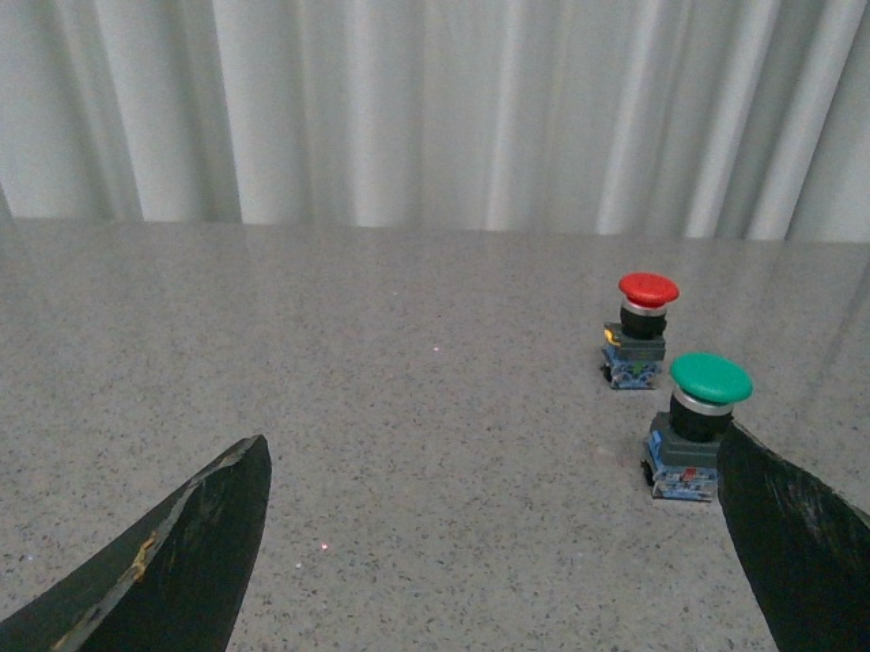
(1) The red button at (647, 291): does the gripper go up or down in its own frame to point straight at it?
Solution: down
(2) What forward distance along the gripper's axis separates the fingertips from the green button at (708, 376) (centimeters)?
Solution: about 13.6 centimeters
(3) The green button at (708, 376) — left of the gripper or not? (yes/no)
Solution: no
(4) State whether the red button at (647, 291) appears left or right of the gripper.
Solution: right
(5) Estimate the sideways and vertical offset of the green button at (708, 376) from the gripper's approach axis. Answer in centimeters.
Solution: right: 12.2 centimeters, then down: 8.1 centimeters
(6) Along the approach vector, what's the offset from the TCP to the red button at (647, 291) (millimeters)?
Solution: about 235 millimeters
